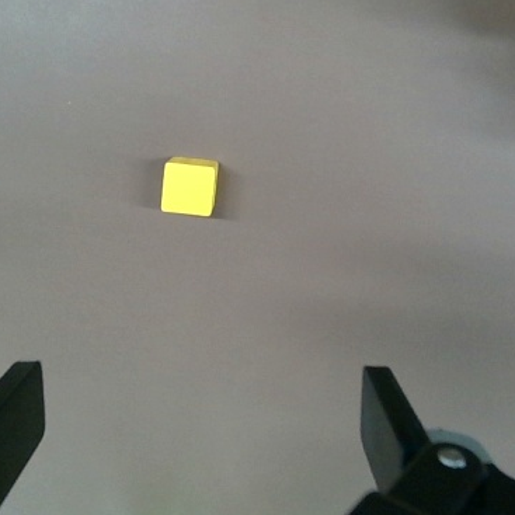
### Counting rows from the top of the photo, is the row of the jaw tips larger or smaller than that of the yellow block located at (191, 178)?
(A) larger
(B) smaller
A

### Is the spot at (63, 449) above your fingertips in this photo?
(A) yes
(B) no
B

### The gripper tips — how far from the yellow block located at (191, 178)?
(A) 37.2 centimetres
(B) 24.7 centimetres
A

